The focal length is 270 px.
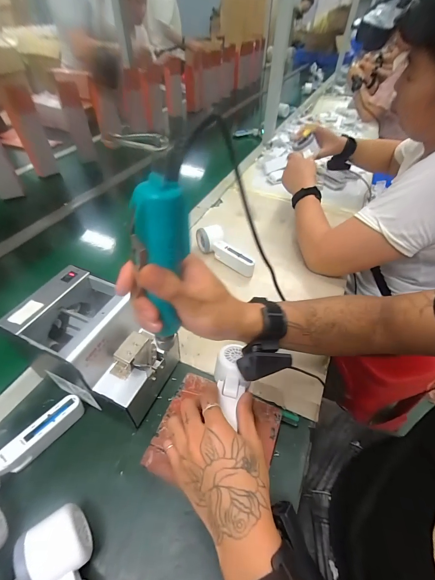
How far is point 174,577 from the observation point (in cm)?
27.4

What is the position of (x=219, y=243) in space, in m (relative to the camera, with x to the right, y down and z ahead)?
(0.004, -0.103, 0.606)

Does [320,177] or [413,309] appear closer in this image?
[413,309]

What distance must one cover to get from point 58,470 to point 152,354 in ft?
0.597

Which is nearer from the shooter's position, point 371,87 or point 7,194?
point 7,194

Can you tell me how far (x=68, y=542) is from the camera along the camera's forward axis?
25.9 centimetres

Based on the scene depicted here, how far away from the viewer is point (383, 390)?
0.757m

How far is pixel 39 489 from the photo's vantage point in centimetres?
31.8

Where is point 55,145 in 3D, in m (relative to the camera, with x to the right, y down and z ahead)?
(-0.657, -0.587, 1.111)

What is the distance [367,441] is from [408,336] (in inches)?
10.58

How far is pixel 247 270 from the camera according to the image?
0.590 metres

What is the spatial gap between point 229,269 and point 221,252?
44 mm

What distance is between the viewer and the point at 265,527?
231 millimetres

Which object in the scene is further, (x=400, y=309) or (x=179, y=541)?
(x=400, y=309)

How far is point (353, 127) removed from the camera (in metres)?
1.276

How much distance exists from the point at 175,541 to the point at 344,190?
3.136 feet

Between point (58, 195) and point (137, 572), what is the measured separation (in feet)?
3.479

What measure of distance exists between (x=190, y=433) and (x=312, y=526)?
310 millimetres

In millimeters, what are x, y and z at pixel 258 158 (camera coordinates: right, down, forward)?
(154, -494, 1036)

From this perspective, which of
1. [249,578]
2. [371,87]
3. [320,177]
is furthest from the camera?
[371,87]

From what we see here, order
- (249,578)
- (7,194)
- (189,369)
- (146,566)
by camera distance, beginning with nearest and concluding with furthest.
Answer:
(249,578) → (146,566) → (189,369) → (7,194)

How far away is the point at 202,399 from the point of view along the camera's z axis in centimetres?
30.9

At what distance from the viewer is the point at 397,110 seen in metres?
0.480
